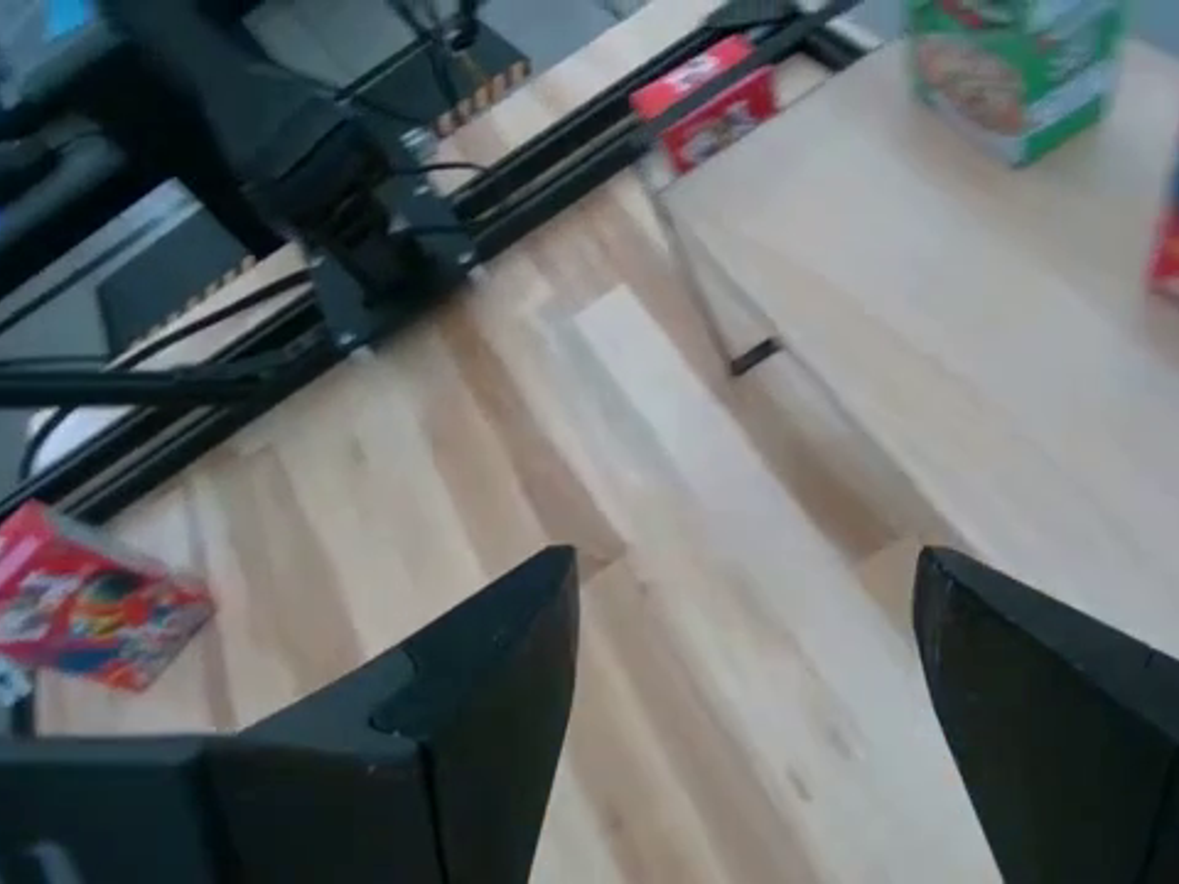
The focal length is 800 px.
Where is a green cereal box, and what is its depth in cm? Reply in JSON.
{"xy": [1015, 57], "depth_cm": 27.7}
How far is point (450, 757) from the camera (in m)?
0.063
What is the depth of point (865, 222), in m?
0.329
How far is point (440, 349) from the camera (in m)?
0.587
